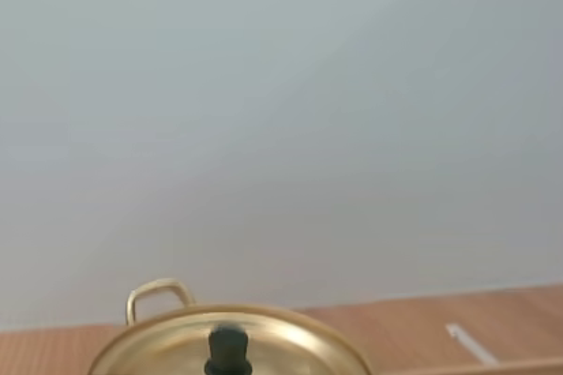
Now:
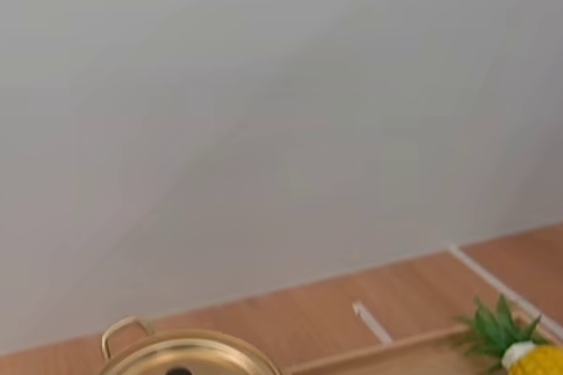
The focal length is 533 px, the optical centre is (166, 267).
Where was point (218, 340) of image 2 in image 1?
[282, 318]
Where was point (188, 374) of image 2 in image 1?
[244, 339]
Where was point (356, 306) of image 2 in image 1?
[450, 327]
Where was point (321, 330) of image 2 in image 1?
[406, 347]
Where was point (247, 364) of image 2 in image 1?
[321, 350]
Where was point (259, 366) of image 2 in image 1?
[340, 353]
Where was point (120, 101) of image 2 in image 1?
[192, 18]
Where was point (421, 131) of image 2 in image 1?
[549, 118]
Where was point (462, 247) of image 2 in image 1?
out of view
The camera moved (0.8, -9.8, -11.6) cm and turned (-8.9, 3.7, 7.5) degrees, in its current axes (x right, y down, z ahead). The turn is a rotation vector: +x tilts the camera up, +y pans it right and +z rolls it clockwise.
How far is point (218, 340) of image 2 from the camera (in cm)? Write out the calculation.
In image 1: (282, 318)
Lens distortion: small
Without the rotation = (282, 318) rotated by (8.9, -3.7, -7.5) degrees = (247, 222)
Parallax in y = 222 - 340 = -118 px
Pixels from centre = 222 - 267 = -45 px
Depth = (focal length * move down - pixels from centre * move ahead) / parallax = (533 * (-9.8) - (-45) * (-11.6)) / (-118) = (-5223.4 - 522) / (-118) = -5745.4 / (-118) = 48.7 cm
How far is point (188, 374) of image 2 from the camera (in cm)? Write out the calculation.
In image 1: (244, 339)
Lens distortion: small
Without the rotation = (244, 339) rotated by (8.9, -3.7, -7.5) degrees = (212, 247)
Parallax in y = 247 - 374 = -127 px
Pixels from centre = 247 - 267 = -20 px
Depth = (focal length * move down - pixels from centre * move ahead) / parallax = (533 * (-9.8) - (-20) * (-11.6)) / (-127) = (-5223.4 - 232) / (-127) = -5455.4 / (-127) = 43.0 cm
